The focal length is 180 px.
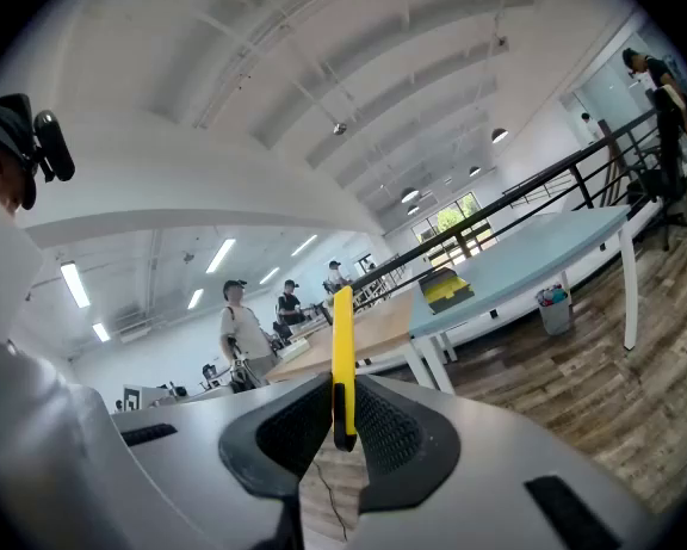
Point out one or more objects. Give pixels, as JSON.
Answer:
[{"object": "thin yellow strip", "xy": [342, 357]}, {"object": "box", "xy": [446, 290]}, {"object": "bin", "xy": [554, 309]}]

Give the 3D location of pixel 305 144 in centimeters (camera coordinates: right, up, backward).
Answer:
(-73.0, 257.1, -311.7)

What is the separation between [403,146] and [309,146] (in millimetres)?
2729

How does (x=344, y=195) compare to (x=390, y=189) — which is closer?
(x=344, y=195)

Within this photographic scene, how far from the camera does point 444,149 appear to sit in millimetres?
4814

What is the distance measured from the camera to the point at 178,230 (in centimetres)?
279.4

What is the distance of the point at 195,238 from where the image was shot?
321.6cm

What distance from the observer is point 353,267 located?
5.973 m

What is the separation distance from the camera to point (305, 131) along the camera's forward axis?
9.125 ft

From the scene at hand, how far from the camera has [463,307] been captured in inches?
24.00

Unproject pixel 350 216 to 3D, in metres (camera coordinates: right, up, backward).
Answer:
(0.162, 1.452, -4.378)

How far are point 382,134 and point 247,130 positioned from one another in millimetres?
3091

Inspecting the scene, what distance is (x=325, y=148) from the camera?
345.8cm

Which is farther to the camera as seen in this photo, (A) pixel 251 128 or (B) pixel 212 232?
(B) pixel 212 232

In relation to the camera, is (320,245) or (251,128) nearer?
(251,128)

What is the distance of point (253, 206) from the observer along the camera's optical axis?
1754 millimetres

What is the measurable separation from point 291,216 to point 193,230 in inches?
99.94

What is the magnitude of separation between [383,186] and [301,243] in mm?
3348
